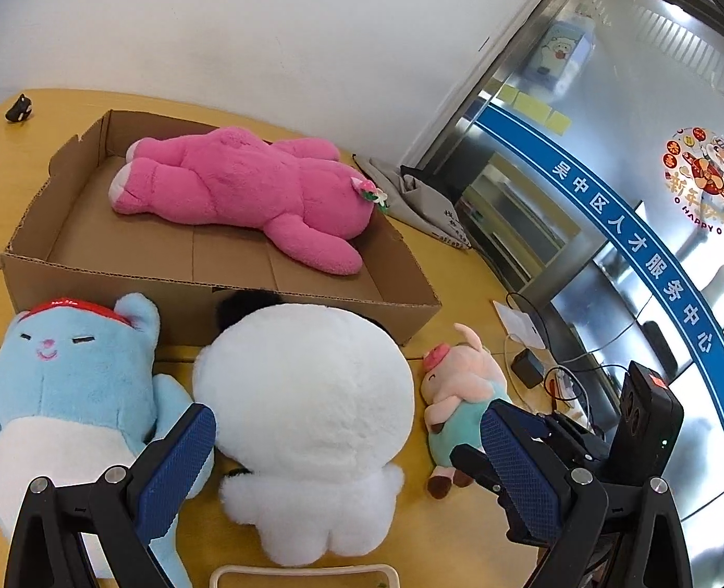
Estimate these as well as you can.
1. please estimate depth for the point at <216, 518>
17.1 cm
2. What's the range from the camera to the point at <409, 212>?
77.5 cm
3. Could you tell me how far apart the point at <579, 192> and the point at <216, 518> really are?
102.3 cm
4. What is the distance between the camera and the point at <75, 339>?
12.0 cm
